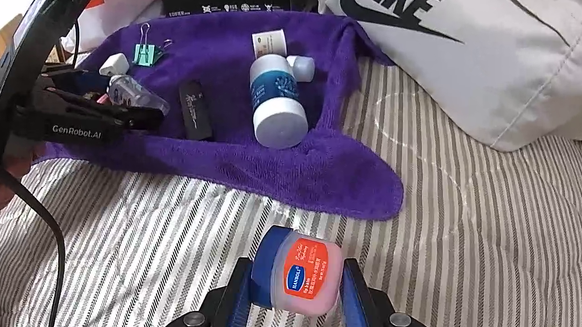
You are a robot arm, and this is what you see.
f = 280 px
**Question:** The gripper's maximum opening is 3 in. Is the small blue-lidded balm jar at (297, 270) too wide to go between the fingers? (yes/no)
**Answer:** No.

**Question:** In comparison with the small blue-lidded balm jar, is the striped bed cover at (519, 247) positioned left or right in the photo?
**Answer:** right

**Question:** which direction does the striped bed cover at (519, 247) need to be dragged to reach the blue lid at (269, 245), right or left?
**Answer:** left

